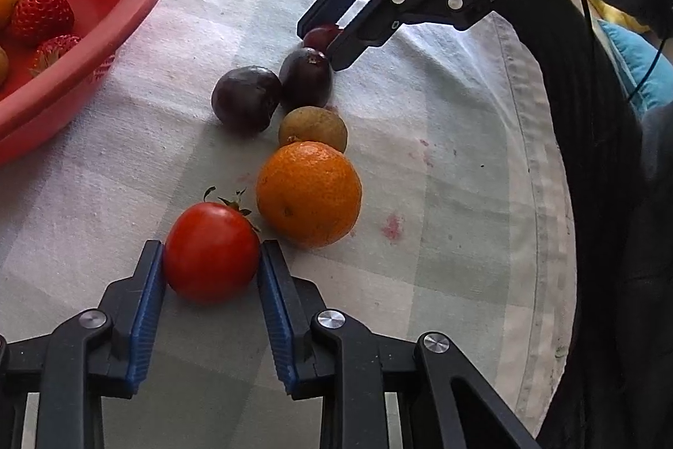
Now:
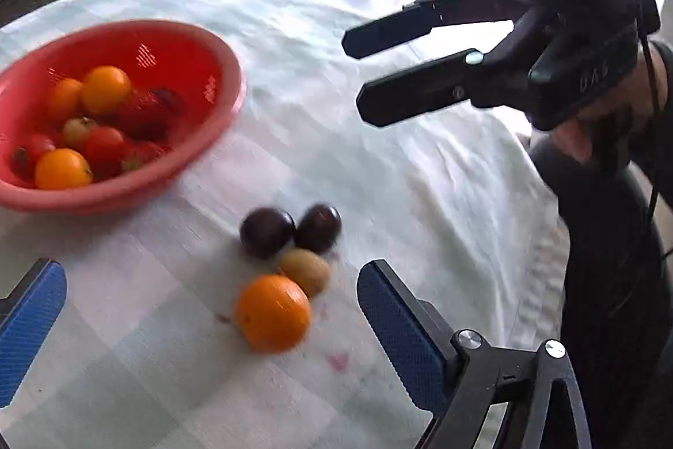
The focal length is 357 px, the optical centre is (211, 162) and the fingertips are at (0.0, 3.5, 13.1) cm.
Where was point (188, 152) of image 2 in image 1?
[113, 27]
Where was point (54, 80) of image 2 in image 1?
out of view
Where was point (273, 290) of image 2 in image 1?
[306, 161]
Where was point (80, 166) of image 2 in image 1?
out of view
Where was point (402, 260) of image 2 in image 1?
[400, 98]
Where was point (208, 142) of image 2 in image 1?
[136, 11]
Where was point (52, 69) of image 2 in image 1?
out of view
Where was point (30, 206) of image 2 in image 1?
out of view
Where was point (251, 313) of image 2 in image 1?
[292, 201]
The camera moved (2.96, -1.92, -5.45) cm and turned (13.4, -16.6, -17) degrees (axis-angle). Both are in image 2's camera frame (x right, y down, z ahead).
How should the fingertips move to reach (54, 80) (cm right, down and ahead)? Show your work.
Same point in image 1: out of view, so can't triangulate
Depth by eye ~ 28.1 cm
Right of the camera ~ -13.4 cm
Down from the camera ~ -7.0 cm
From the fingertips = (right, down, depth) - fingertips = (-13.4, -7.0, 28.1) - (0.0, 3.5, 13.1) = (-13.4, -10.5, 15.0) cm
Between the fingers? no
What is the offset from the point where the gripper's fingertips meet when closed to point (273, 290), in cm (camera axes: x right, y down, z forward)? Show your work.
Same point in image 1: (306, 161)
Lens distortion: small
Without the rotation = (306, 161) rotated by (-13.4, 16.6, 17) degrees = (417, 302)
Shift in x = 417 - 273 = 144 px
Pixels from centre = 417 - 211 = 206 px
Depth = (focal length * move right - pixels from centre * move ahead) / shift = (357 * 2.96 - 206 * (-5.45)) / 144 = (1056.72 - (-1122.7)) / 144 = 2179.42 / 144 = 15.1 cm
Right of the camera ~ 2.8 cm
Down from the camera ~ 5.7 cm
From the fingertips = (right, down, depth) - fingertips = (2.8, 5.7, 15.1) - (0.0, 3.5, 13.1) = (2.8, 2.2, 2.0) cm
Between the fingers? no
